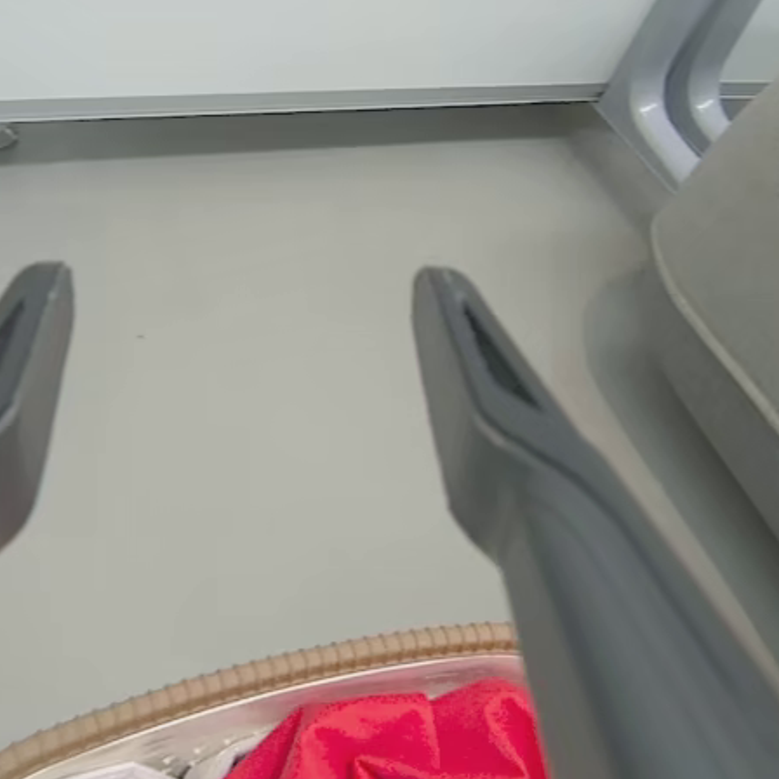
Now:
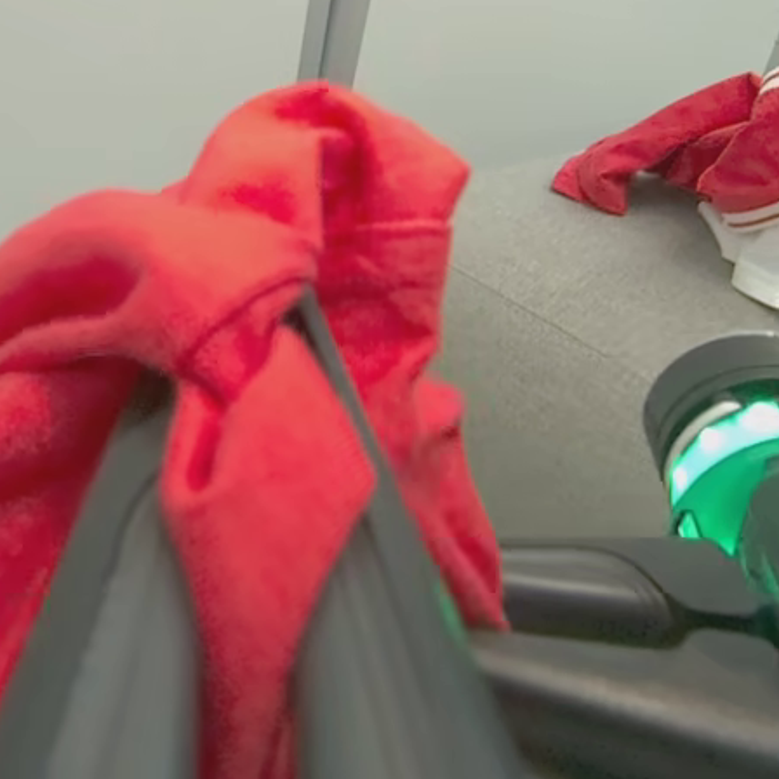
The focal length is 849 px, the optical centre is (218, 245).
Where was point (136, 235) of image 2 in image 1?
moved
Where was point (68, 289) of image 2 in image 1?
moved
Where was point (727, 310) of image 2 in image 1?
out of view
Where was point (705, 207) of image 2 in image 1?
out of view
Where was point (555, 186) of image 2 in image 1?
out of view
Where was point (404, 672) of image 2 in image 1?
on the gripper
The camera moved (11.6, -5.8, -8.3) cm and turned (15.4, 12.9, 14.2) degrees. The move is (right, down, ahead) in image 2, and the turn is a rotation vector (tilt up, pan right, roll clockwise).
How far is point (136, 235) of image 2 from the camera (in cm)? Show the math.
Match in image 1: it moved, so can't triangulate
Estimated depth ≈ 8.6 cm
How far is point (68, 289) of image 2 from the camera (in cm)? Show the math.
Match in image 1: it moved, so can't triangulate
Estimated depth ≈ 9.2 cm
